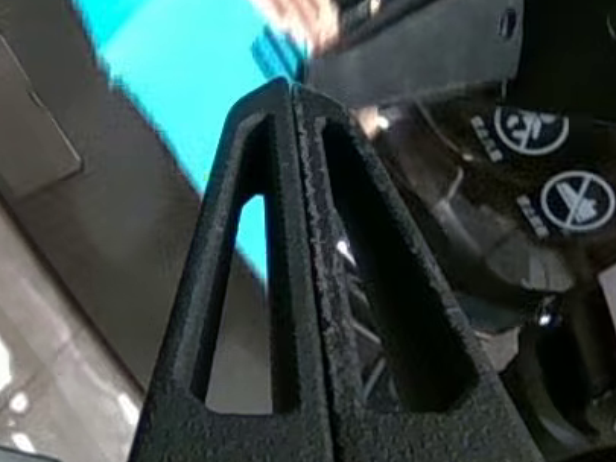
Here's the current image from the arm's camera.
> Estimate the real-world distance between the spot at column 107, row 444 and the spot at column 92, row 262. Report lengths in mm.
204 millimetres.
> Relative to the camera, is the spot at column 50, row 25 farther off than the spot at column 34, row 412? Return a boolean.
False
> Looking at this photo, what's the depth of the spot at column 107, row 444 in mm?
1064 millimetres.
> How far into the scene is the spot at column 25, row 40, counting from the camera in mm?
870 millimetres.
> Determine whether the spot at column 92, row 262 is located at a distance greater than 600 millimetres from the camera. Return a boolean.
True
